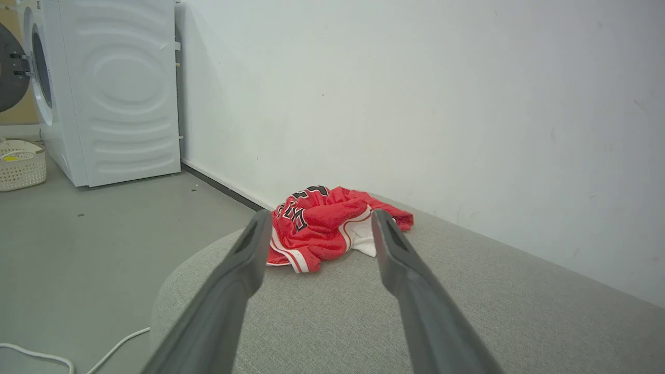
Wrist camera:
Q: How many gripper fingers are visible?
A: Two fingers
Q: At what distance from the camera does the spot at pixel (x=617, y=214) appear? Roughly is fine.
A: ~20 in
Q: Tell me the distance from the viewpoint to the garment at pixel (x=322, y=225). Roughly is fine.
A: ~15 in
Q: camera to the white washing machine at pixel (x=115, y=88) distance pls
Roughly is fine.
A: ~43 in
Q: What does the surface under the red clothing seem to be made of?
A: It seems to be covered in grey woven fabric.
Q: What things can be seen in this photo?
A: Red jersey, washing machine, basket, white cable, grey padded surface, gripper fingers
